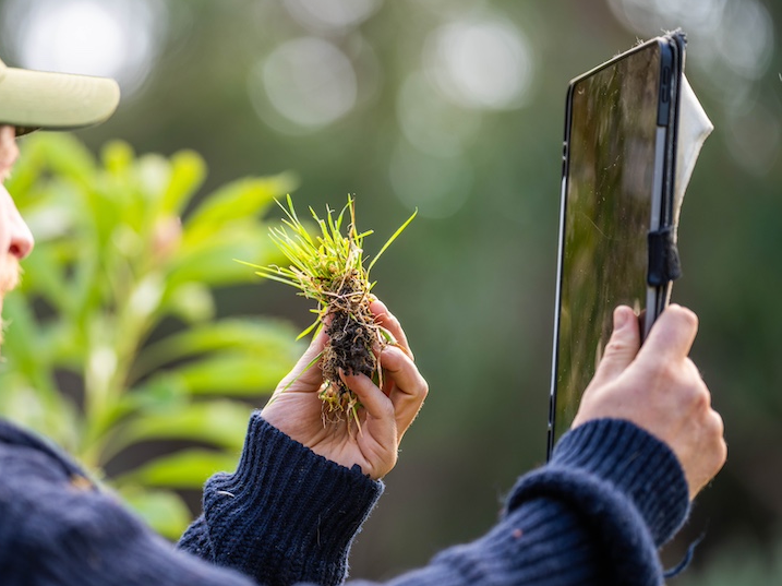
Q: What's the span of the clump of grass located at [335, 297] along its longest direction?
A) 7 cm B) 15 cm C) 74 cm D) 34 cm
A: B)
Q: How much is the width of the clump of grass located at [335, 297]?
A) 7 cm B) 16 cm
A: A)
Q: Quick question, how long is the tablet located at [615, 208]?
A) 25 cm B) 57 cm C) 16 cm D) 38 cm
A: A)
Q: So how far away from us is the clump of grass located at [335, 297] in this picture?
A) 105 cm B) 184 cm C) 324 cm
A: A)
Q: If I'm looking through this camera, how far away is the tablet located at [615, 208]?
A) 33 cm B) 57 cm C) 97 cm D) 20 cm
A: C)
